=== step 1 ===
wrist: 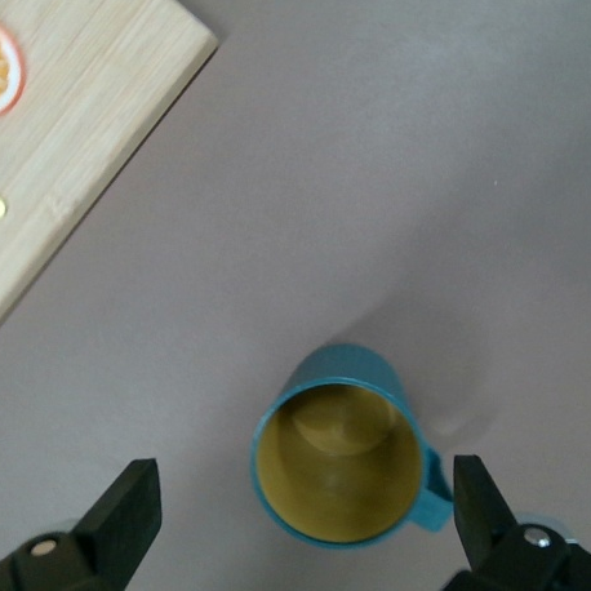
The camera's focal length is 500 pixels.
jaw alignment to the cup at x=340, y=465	0.012 metres right and 0.071 metres down
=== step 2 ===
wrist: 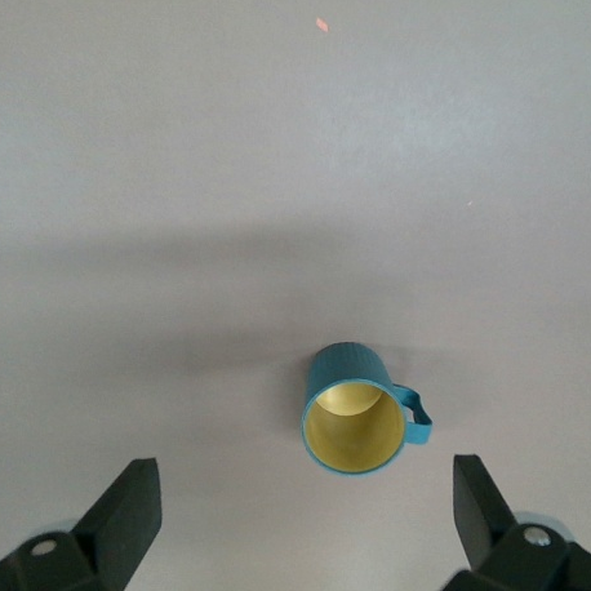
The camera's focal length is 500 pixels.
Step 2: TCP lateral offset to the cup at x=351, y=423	0.024 metres right
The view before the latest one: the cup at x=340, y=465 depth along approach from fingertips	0.141 metres
